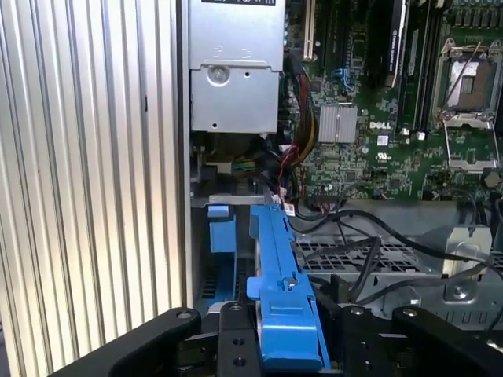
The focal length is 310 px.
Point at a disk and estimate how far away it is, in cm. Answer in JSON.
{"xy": [284, 314], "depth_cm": 10.4}
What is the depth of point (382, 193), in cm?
40.3
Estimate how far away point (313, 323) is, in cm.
10.0
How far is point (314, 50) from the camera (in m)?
0.361
